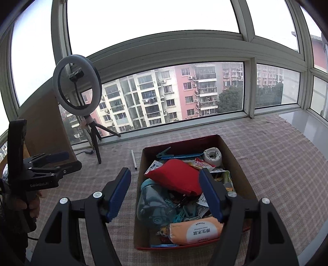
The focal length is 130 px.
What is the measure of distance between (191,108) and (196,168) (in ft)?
1.28

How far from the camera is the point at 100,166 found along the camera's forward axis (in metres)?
0.49

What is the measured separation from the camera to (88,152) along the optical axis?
588 millimetres

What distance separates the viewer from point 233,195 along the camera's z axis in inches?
2.88

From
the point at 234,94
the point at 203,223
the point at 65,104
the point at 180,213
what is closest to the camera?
the point at 203,223

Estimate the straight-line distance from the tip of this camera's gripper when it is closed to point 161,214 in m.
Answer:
0.12

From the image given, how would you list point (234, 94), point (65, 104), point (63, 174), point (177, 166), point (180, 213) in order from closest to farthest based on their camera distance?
point (63, 174)
point (180, 213)
point (177, 166)
point (65, 104)
point (234, 94)

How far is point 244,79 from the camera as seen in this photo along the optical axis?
0.52 metres

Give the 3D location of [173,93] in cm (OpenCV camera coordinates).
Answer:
(4.1, -20.0, 56.8)

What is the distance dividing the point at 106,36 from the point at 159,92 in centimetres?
38.8

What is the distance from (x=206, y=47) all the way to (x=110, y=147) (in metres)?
0.64

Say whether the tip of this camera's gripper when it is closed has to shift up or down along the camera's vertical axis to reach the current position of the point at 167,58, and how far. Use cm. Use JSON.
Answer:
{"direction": "up", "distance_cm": 33.6}

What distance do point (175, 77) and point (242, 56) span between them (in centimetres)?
34.2

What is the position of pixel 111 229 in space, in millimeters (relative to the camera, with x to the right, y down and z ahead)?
(-150, 261, 257)

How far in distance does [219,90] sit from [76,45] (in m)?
0.76

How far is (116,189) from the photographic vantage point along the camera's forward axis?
8.4 centimetres

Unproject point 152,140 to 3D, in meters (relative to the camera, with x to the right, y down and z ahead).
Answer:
(-0.059, 0.018, 0.589)

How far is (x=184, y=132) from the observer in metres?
0.59

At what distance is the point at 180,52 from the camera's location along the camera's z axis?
404 millimetres

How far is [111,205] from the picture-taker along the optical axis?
0.07 metres

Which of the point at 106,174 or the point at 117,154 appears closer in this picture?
the point at 106,174

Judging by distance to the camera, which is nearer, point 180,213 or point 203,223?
point 203,223

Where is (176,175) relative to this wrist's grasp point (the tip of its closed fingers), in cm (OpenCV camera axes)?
(2.4, 4.6, 12.9)

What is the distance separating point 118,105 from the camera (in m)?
0.58

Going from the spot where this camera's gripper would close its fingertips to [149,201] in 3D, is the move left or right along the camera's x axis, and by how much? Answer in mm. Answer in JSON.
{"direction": "left", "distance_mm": 30}

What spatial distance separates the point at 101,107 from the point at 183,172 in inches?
20.78

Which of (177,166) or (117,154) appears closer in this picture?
(177,166)
